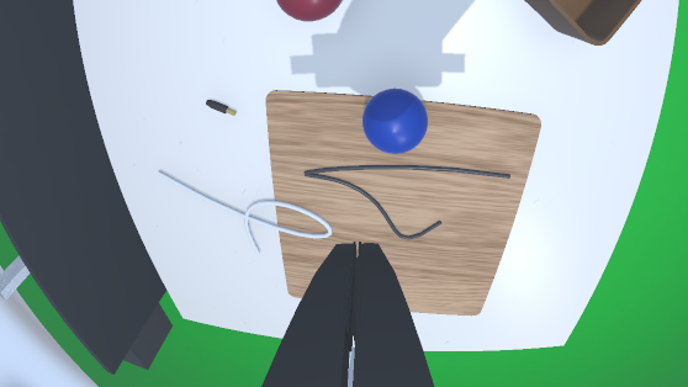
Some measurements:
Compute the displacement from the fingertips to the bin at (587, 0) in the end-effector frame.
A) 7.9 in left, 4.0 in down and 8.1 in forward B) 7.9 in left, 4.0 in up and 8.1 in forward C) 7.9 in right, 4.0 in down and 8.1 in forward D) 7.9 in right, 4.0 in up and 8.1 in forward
D)
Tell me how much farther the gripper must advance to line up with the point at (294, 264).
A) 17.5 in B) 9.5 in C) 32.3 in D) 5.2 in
B)
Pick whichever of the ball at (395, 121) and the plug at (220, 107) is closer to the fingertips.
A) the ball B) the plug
A)
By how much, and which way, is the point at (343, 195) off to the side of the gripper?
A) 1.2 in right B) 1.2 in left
B)
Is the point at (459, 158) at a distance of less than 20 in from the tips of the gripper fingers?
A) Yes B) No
A)
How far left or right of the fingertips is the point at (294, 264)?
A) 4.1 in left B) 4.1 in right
A)
